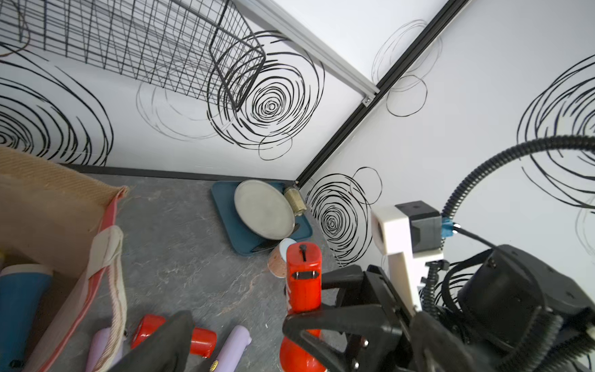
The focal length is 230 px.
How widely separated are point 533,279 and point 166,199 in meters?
0.601

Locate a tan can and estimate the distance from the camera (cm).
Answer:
(277, 262), 56.3 cm

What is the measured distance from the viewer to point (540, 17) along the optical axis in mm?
493

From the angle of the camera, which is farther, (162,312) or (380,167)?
(380,167)

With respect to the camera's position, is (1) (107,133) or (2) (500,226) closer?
(1) (107,133)

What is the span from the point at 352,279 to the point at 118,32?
48.5 centimetres

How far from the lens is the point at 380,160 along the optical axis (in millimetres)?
734

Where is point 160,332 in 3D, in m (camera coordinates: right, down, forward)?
(-0.046, 0.047, 0.077)

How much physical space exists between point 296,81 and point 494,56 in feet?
1.584

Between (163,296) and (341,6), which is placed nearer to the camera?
(163,296)

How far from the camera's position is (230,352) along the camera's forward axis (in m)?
0.390

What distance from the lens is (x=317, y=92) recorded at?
648 millimetres

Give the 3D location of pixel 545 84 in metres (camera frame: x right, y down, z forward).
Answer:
(0.538, -0.205, 0.484)

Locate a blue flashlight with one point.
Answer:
(9, 318)

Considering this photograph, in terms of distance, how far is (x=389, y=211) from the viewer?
7.29 inches

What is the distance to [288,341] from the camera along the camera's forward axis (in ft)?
0.628

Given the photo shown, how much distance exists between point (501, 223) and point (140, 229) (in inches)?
31.44

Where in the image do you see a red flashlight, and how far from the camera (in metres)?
(303, 276), 0.175 metres

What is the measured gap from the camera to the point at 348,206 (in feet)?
2.661

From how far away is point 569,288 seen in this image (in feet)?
0.547
